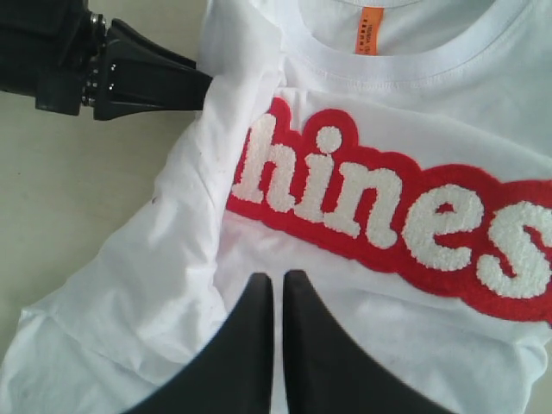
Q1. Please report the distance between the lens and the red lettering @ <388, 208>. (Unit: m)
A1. approximately 0.244 m

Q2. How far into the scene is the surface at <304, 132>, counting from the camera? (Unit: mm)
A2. approximately 281 mm

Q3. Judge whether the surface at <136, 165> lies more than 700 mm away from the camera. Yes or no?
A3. no

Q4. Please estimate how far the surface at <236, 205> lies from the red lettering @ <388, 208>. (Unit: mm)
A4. approximately 104 mm

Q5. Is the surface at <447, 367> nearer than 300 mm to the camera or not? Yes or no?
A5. yes

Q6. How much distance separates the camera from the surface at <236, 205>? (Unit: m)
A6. approximately 0.294 m

